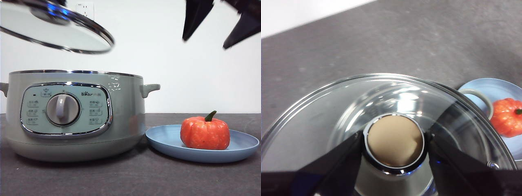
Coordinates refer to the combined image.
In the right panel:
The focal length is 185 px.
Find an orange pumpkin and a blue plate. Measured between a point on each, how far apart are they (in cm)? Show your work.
Orange pumpkin: pixel (507, 116), depth ≈ 36.8 cm
Blue plate: pixel (489, 87), depth ≈ 47.7 cm
Difference in the image plane ≈ 6.6 cm
Depth difference = 47.7 - 36.8 = 10.9 cm
Total distance = √(difference in the image plane² + depth difference²) = √(6.6² + 10.9²) = 12.7 cm
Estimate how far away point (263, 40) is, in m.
0.593
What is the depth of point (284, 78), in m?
0.506
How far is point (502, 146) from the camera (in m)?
0.166
